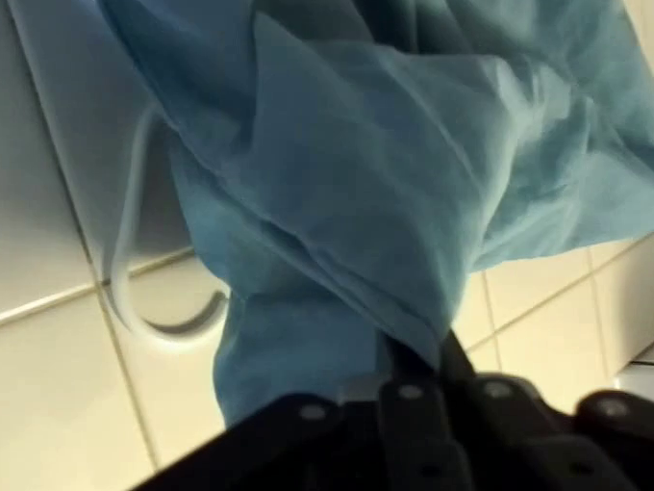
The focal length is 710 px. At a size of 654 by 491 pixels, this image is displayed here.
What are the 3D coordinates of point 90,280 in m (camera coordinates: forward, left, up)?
(0.268, 0.091, -0.014)

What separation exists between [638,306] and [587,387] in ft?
0.290

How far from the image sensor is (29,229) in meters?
0.252

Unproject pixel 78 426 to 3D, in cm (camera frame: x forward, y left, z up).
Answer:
(26.6, 9.6, -7.0)

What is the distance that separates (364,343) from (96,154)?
15.2 cm

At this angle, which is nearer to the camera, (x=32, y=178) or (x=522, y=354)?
(x=32, y=178)

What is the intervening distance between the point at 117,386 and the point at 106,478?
0.120 feet

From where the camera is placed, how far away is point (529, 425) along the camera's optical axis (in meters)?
0.117

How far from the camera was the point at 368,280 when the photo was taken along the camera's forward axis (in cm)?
15.0

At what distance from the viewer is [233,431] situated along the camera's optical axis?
0.113 meters

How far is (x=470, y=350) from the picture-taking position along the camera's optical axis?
42.6 centimetres

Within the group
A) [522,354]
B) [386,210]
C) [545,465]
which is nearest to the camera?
[545,465]

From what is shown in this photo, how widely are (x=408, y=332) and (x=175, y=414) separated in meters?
0.176

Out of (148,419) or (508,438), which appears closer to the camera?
(508,438)

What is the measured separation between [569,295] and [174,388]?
1.016ft

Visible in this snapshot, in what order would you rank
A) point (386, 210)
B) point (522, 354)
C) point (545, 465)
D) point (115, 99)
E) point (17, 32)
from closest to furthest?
point (545, 465), point (386, 210), point (17, 32), point (115, 99), point (522, 354)

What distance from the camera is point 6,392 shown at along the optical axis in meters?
0.248

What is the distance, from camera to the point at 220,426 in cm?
30.8

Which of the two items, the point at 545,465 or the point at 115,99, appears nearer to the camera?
the point at 545,465

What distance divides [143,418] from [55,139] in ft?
0.381

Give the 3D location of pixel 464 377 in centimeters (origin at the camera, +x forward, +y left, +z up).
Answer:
(13.6, -2.6, -2.5)

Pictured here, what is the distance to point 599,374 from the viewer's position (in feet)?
1.732

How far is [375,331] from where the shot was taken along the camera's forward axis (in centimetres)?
16.2
